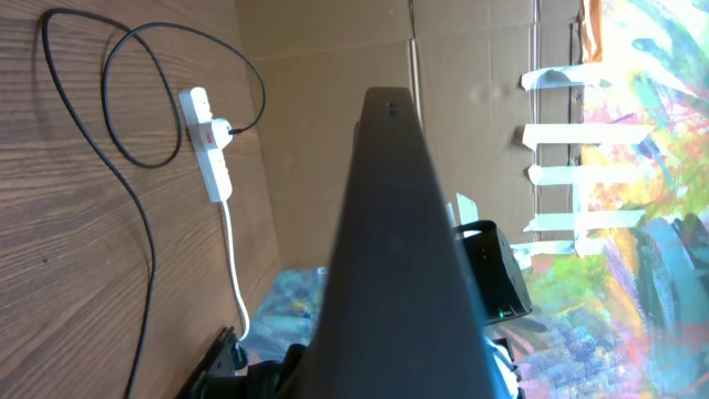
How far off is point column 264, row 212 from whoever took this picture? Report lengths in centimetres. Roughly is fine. 99 centimetres
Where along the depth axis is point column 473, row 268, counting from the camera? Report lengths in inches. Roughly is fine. 9 inches
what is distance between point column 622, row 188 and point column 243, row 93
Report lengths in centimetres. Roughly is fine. 107 centimetres
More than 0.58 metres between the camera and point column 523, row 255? yes
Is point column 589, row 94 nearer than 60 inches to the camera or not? yes
